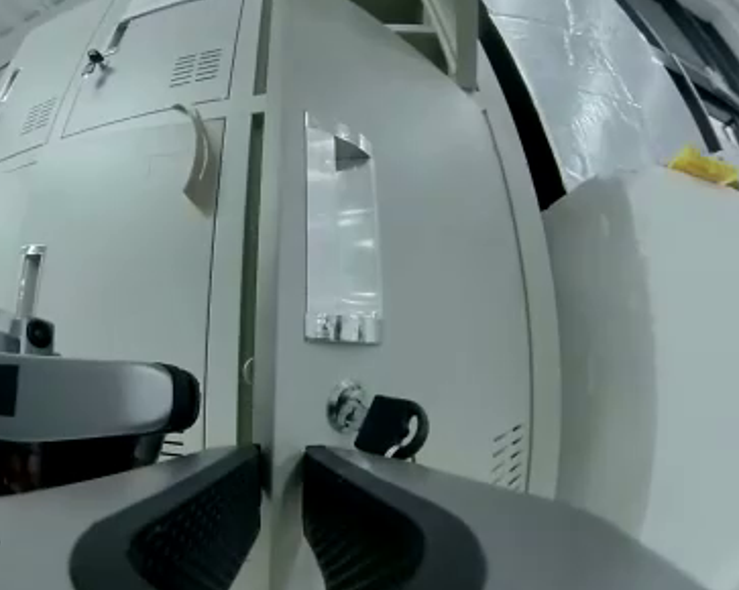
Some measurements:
What distance separates the point at (196, 139) from the point at (332, 564)?
a) 0.168m
b) 0.341m
c) 0.082m
-> b
Give an estimate of the distance between the point at (261, 489) and the point at (255, 165).
a) 0.279m
b) 0.160m
c) 0.091m
-> a
Give an estimate of the distance between the point at (143, 479) and the point at (82, 108).
a) 0.334m
b) 0.500m
-> b
Could you estimate how far the point at (82, 108) is from the camera?
a) 0.267m
b) 0.133m
c) 1.067m
d) 0.533m
-> a
What's the z-distance of the point at (255, 165) from the camera?
a) 0.127m
b) 0.276m
-> b
Which is closest to the camera between the point at (196, 139) and the point at (261, 489)?
a) the point at (196, 139)
b) the point at (261, 489)
-> b
